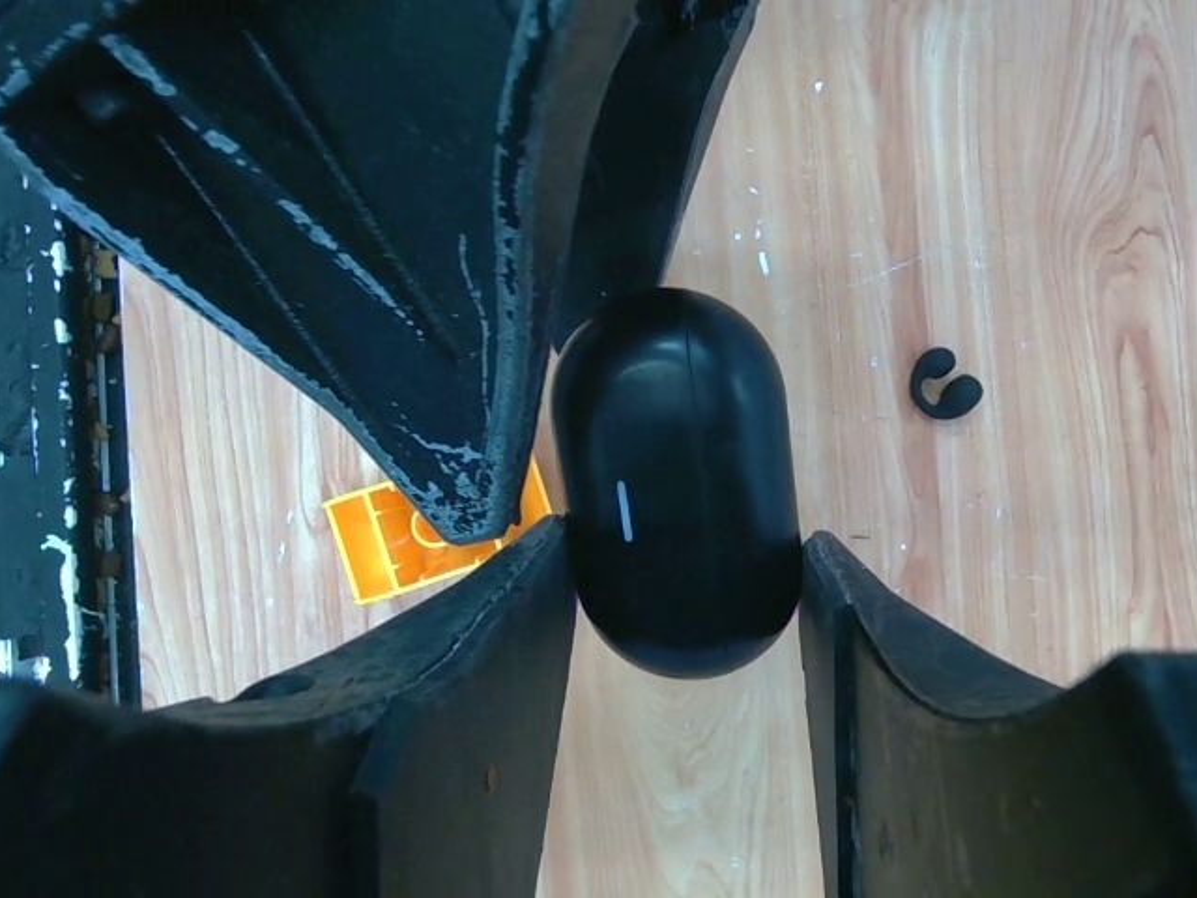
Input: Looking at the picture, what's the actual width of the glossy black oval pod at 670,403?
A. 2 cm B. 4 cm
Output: B. 4 cm
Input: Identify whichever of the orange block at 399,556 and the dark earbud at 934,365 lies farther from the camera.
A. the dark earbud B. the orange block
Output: A. the dark earbud
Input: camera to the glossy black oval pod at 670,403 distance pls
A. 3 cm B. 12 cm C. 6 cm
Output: B. 12 cm
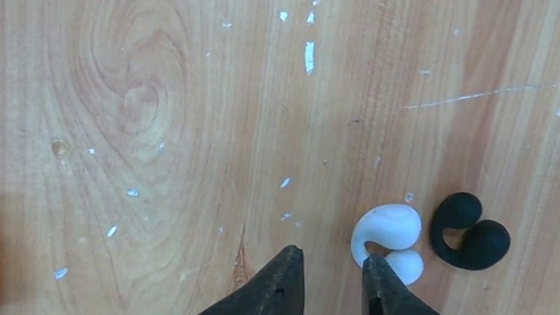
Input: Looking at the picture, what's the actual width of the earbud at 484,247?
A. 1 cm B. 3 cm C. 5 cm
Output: B. 3 cm
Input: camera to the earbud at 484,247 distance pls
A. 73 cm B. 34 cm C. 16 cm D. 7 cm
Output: C. 16 cm
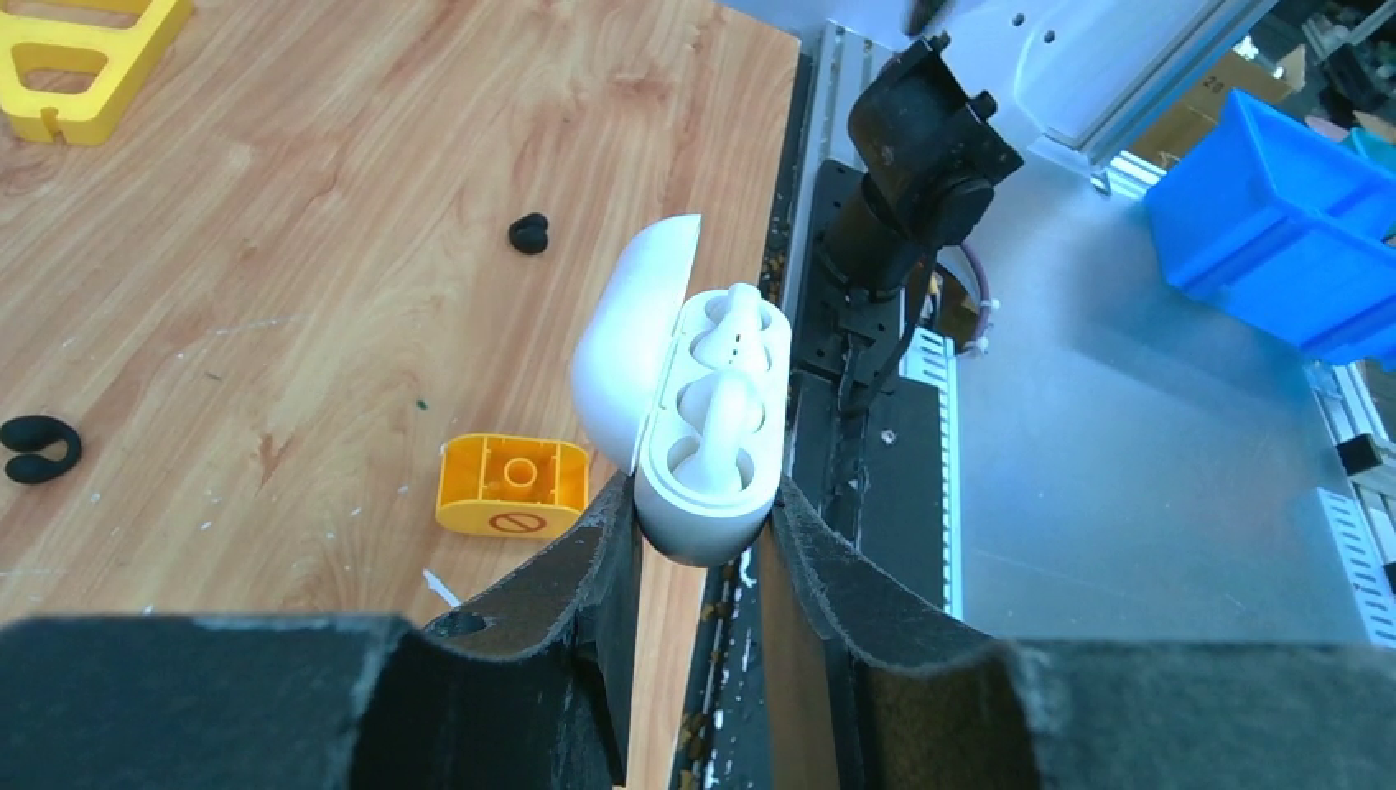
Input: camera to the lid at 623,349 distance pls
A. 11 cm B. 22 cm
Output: A. 11 cm
